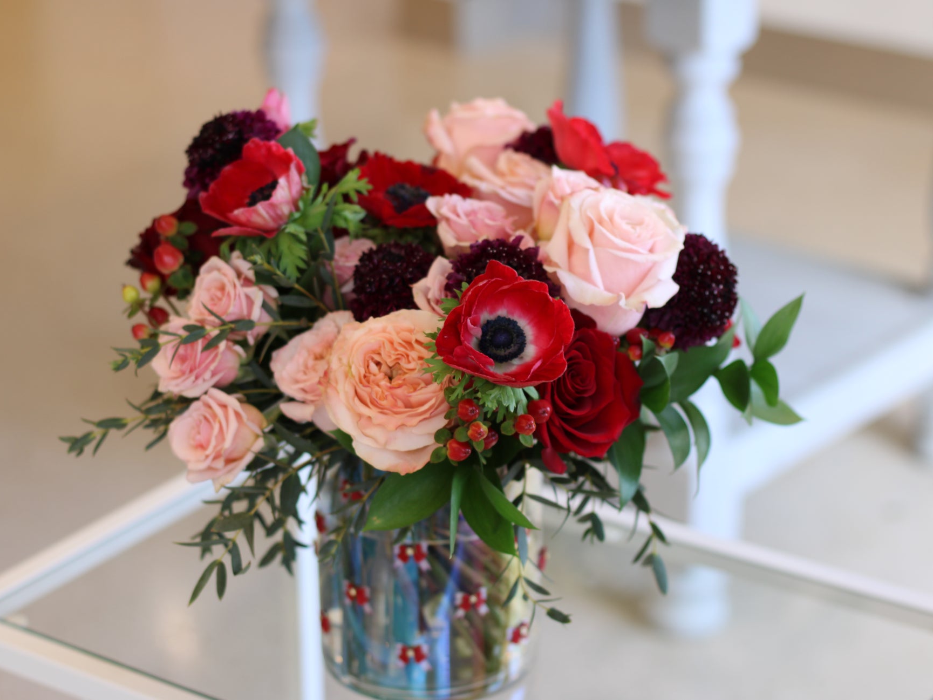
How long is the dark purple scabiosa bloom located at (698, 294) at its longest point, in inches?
My estimate is 2.3 inches.
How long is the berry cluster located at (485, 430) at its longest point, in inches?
My estimate is 2.3 inches.
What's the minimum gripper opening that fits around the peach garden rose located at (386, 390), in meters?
That'd be about 0.079 meters.
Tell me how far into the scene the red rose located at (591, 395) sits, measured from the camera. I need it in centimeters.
It's 95.8 centimeters away.
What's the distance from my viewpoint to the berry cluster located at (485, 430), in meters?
Depth: 0.927 meters.
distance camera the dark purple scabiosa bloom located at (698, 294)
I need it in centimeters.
Depth: 99.2 centimeters.
